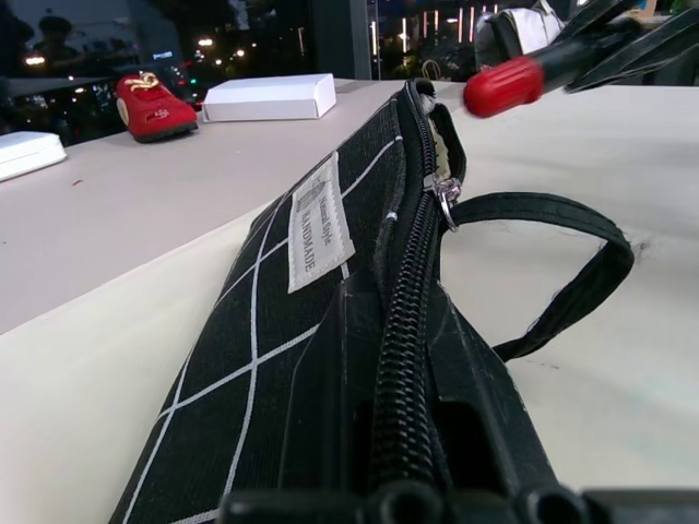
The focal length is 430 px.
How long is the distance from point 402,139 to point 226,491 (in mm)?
110

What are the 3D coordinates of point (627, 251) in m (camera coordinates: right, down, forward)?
(0.066, -0.002, 0.100)

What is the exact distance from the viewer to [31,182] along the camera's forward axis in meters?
0.485

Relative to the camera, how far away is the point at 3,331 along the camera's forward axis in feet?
0.772

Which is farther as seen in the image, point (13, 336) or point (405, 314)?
point (13, 336)

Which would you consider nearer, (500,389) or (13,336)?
(500,389)

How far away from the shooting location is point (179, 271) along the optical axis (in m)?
0.273

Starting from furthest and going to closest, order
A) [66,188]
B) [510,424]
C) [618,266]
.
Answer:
[66,188]
[618,266]
[510,424]

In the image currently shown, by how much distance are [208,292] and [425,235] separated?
19.2 centimetres

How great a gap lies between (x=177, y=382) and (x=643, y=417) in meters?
0.167

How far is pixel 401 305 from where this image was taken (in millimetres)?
72

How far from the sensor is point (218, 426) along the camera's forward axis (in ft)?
0.411

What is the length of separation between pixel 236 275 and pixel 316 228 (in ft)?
0.178

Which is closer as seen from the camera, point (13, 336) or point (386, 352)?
point (386, 352)

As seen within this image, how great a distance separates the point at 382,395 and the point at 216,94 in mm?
654

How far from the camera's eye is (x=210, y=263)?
278 millimetres

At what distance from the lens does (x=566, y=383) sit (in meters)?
0.155

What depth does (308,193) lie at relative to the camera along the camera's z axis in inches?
7.03

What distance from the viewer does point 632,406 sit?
144 mm

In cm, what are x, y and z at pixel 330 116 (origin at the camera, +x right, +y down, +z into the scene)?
(-2.5, -20.4, 60.2)

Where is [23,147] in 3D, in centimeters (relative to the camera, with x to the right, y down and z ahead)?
(-39.1, -13.7, 50.9)

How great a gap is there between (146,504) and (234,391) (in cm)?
4.1

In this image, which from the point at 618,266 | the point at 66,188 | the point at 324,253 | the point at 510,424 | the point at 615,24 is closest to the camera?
the point at 510,424
